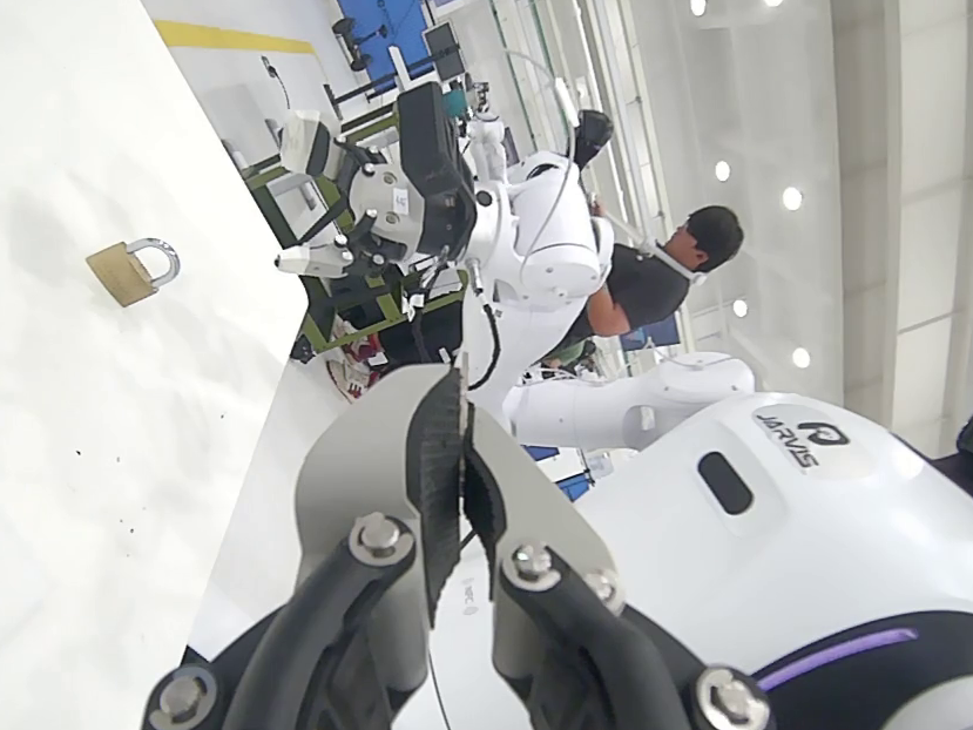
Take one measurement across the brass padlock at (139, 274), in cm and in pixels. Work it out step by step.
Real size ≈ 4.2 cm
Opposite edges: (124, 243), (150, 295)
Size in the image = √((150 - 124)² + (295 - 243)²) = 58 px
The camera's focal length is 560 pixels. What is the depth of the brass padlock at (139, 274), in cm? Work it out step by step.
Distance from the camera = focal length × real size / size in the image = 560 × 4.2 / 58 = 40.6 cm
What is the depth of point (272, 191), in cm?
200.8
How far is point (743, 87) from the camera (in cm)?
448.4
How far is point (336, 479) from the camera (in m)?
0.100
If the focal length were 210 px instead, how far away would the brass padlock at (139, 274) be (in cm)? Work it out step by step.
Distance from the camera = focal length × real size / size in the image = 210 × 4.2 / 58 = 15.2 cm
